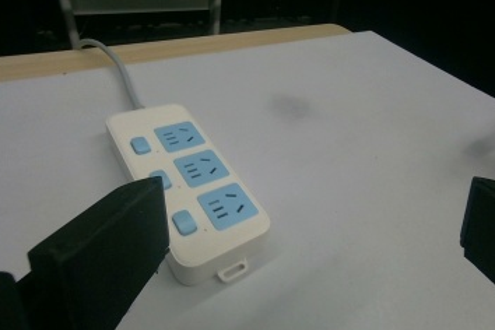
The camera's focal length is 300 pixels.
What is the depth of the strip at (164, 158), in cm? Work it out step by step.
Actual size ≈ 7.0 cm
Endpoints: (128, 176), (207, 138)
Size in the image = √((207 - 128)² + (176 - 138)²) = 88 px
Depth = focal length · actual size / size in the image = 300 · 7.0 / 88 = 23.9 cm
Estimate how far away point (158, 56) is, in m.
0.445
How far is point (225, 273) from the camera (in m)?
0.211
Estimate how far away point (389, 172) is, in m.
0.336
